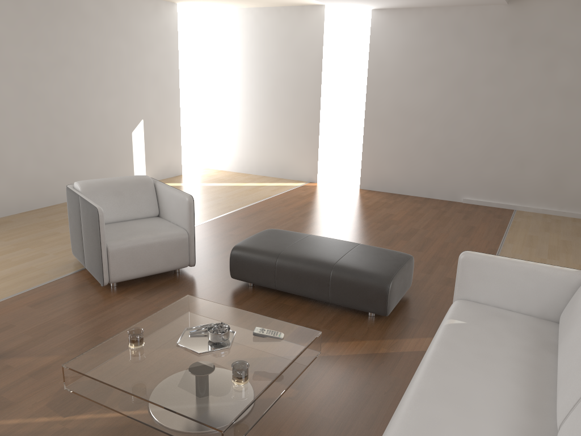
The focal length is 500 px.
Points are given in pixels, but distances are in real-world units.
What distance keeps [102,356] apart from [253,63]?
6346 mm

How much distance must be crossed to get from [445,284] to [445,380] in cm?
209

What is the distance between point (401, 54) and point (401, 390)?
17.3ft

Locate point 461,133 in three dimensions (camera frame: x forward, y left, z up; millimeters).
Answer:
(6703, -2279, 1122)

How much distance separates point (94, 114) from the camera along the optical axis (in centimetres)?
648

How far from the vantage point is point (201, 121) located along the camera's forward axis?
865 centimetres

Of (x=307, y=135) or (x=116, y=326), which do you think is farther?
(x=307, y=135)

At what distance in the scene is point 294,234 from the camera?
4.14 meters

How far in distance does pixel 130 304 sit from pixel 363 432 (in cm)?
197

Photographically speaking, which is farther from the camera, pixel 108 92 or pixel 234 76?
pixel 234 76

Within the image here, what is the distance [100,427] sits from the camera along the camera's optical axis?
2.35 metres

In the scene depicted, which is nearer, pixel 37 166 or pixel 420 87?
pixel 37 166

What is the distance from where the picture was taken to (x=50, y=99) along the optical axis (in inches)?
232

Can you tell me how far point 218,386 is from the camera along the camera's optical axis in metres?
2.18

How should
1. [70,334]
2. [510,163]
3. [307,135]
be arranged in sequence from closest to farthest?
[70,334], [510,163], [307,135]

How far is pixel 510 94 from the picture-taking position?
6322mm

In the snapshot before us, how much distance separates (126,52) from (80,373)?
554cm

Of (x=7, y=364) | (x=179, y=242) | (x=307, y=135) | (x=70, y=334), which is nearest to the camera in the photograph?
(x=7, y=364)

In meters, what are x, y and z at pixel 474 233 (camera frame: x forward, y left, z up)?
(5.51, -2.02, -0.17)

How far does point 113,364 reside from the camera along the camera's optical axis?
2.32 metres

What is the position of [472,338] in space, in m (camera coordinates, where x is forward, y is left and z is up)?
(2.49, -0.90, -0.59)

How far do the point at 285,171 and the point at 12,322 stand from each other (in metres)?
5.30

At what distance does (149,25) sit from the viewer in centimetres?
708
